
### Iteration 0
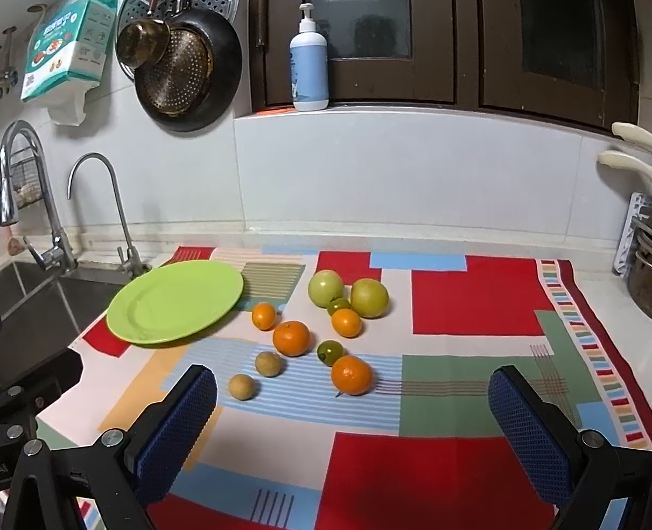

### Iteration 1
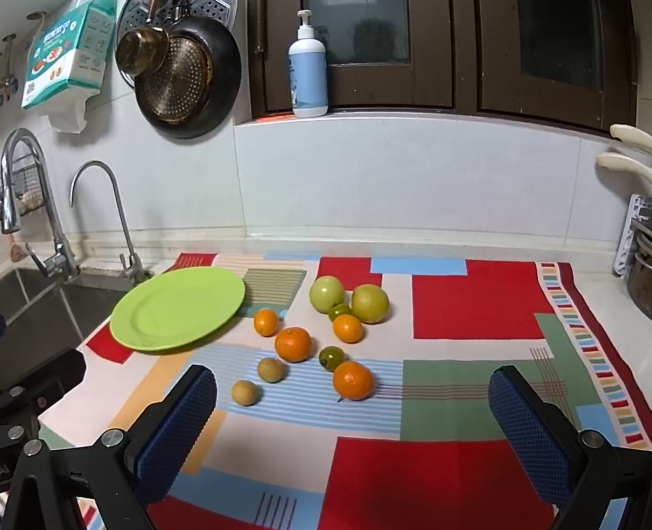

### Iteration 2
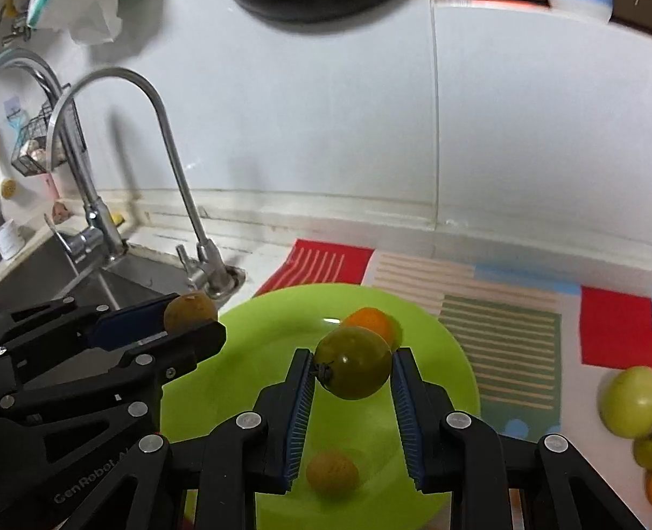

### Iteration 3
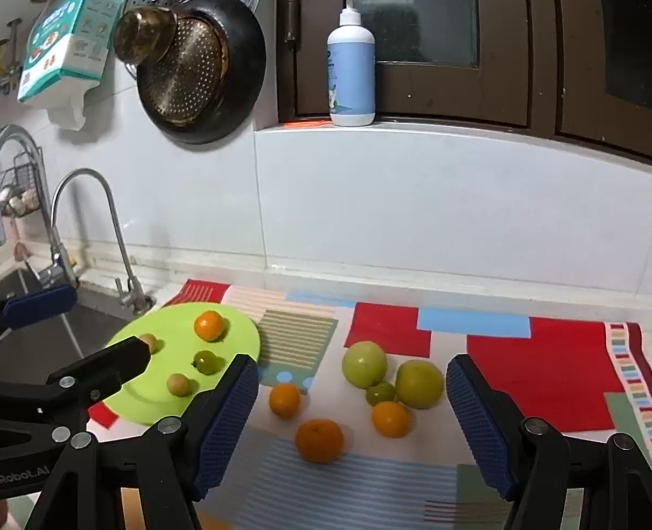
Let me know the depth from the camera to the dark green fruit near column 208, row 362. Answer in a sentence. The depth of the dark green fruit near column 208, row 362 is 346 mm.
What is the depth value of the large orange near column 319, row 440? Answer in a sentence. The distance from the camera to the large orange near column 319, row 440 is 246 mm.
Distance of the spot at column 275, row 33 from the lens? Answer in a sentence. The camera is separated from the spot at column 275, row 33 by 394 mm.
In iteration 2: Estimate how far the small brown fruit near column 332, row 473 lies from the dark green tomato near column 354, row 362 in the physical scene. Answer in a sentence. The segment joining the dark green tomato near column 354, row 362 and the small brown fruit near column 332, row 473 has a length of 87 mm.
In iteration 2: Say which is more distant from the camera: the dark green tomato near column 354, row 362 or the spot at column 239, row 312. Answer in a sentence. Depth comparison of the dark green tomato near column 354, row 362 and the spot at column 239, row 312: the farther is the spot at column 239, row 312.
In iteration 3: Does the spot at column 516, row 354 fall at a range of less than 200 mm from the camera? No.
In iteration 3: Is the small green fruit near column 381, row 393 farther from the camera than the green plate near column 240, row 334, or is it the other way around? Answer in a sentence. Of the small green fruit near column 381, row 393 and the green plate near column 240, row 334, the more distant from the viewpoint is the green plate.
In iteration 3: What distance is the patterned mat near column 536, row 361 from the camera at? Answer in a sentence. Seen from the camera, the patterned mat near column 536, row 361 lies at a depth of 329 mm.
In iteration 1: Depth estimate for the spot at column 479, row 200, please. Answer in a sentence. The camera is separated from the spot at column 479, row 200 by 493 mm.
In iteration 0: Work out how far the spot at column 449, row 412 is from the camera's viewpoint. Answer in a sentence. In camera coordinates, the spot at column 449, row 412 has a depth of 273 mm.
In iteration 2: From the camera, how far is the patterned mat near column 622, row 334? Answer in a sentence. The z-distance from the camera to the patterned mat near column 622, row 334 is 192 mm.
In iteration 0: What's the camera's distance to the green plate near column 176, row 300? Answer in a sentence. The range from the camera to the green plate near column 176, row 300 is 466 mm.
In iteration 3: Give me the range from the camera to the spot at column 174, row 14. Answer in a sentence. The distance from the camera to the spot at column 174, row 14 is 316 mm.
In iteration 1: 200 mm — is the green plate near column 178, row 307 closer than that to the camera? No.
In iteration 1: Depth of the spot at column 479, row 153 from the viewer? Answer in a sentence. The spot at column 479, row 153 appears at a camera distance of 459 mm.
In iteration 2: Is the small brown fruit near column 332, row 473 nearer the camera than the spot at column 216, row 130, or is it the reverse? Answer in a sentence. Comparing the small brown fruit near column 332, row 473 and the spot at column 216, row 130, the smaller distance from the camera belongs to the small brown fruit near column 332, row 473.
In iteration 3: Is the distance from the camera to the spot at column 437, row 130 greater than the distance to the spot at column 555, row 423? Yes.
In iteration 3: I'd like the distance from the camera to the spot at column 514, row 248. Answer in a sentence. From the lens, the spot at column 514, row 248 is about 383 mm away.
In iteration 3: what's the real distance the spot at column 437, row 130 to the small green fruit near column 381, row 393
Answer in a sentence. A straight line from the spot at column 437, row 130 to the small green fruit near column 381, row 393 would be 308 mm long.
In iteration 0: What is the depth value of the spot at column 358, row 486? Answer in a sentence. The camera sees the spot at column 358, row 486 at a depth of 217 mm.
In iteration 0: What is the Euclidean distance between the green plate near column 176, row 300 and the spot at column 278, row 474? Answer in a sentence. As the crow flies, the green plate near column 176, row 300 to the spot at column 278, row 474 is 321 mm.
